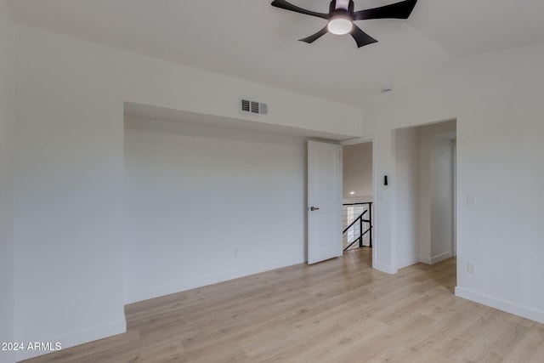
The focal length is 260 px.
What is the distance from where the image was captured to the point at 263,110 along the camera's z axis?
10.2 ft

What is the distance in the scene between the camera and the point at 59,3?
183 cm

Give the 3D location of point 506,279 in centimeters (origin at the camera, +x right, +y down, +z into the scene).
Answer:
(245, 102, 268)

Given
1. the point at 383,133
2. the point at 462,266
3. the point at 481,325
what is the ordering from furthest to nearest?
the point at 383,133 → the point at 462,266 → the point at 481,325

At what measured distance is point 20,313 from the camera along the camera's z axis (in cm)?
195

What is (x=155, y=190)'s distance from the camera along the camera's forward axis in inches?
119

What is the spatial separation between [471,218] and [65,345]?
417 cm

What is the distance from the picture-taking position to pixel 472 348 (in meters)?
2.09

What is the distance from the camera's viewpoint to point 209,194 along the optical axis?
3.40 m

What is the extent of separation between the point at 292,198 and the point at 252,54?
7.58 ft

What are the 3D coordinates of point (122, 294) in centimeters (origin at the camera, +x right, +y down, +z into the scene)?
(-136, 103, 233)

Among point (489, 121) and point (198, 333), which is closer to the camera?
point (198, 333)

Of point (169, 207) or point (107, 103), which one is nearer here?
point (107, 103)

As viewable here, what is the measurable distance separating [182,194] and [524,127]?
3.77 meters

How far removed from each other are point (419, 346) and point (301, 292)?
1355 millimetres

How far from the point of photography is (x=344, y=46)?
2.59 meters

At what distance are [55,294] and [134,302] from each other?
0.98m

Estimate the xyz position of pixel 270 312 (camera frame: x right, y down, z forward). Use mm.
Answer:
(-13, 1379, 2693)

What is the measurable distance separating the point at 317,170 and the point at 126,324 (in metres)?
3.23

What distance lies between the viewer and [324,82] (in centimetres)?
324

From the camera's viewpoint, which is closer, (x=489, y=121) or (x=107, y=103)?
(x=107, y=103)

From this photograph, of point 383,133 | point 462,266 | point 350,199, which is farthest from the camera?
point 350,199

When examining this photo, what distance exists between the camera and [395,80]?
3291 millimetres
